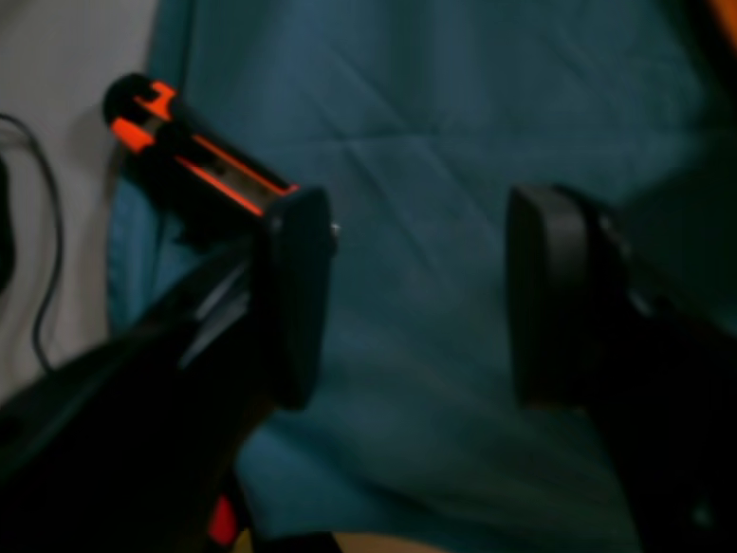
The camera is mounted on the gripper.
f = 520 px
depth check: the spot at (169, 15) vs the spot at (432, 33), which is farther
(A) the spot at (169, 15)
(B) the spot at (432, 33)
A
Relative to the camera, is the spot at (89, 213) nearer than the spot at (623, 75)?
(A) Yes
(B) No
B
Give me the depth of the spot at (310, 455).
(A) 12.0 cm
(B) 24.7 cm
B
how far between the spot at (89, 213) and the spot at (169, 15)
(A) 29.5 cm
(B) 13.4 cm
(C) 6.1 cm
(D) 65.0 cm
B
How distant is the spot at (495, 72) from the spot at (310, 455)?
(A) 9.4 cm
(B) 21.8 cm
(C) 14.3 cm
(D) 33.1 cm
B
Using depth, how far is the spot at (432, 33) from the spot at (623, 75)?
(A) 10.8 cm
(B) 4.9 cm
A
